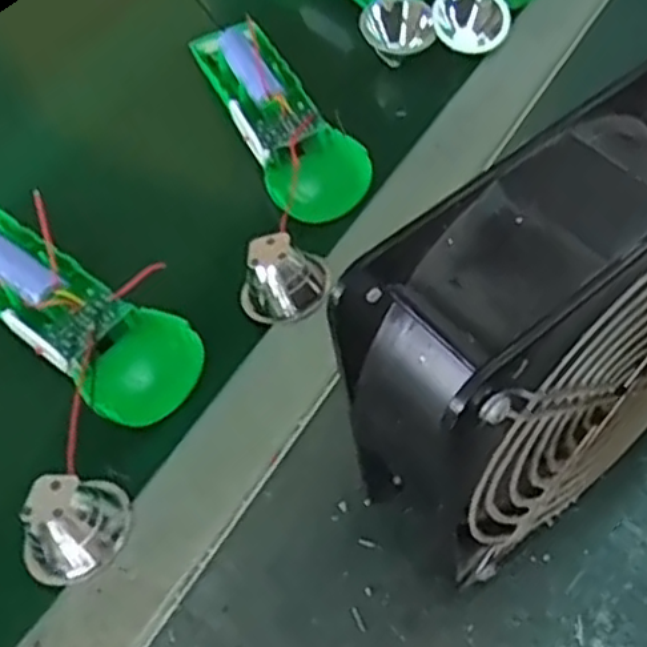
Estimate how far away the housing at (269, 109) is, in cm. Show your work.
Edge pixels: (237, 23), (342, 216)
Actual size: about 11.6 cm
Size in the image = sqrt((342 - 237)^2 + (216 - 23)^2) = 220 px
Focal length: about 860 px
Depth = focal length * actual size / size in the image = 860 * 11.6 / 220 = 45.3 cm
